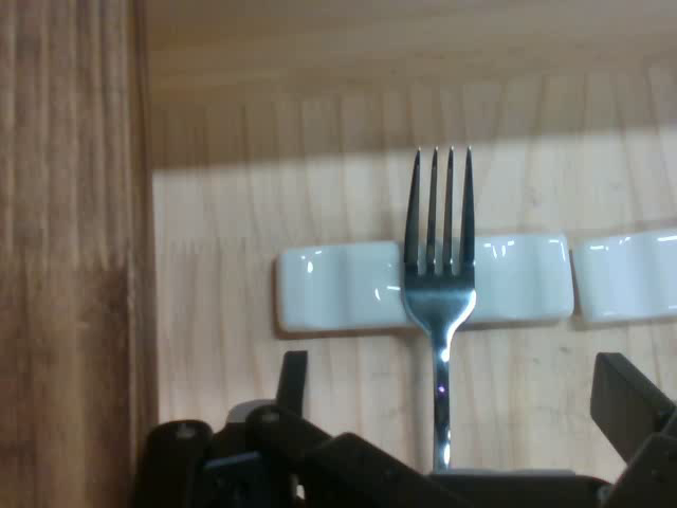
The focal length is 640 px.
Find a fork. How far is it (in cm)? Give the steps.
Pixel: (440, 296)
Endpoints: (405, 309), (473, 309)
Span in the image = 473 - 405 = 68 px
Actual span: about 2.6 cm
Depth = focal length * actual span / span in the image = 640 * 2.6 / 68 = 24.5 cm
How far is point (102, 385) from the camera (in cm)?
14.5
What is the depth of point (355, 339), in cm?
25.8
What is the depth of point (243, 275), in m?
0.265
